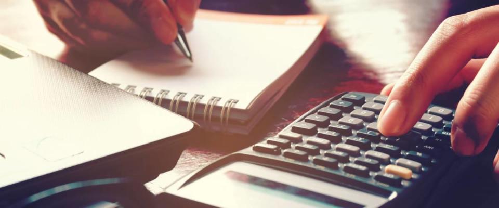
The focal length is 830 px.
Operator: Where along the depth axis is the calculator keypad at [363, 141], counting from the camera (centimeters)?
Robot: 37.9 cm
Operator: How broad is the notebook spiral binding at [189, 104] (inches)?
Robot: 0.5 in
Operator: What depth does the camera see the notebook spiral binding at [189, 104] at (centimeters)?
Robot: 43.1 cm
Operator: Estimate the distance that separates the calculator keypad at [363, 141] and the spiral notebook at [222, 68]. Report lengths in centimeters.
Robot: 13.2 cm
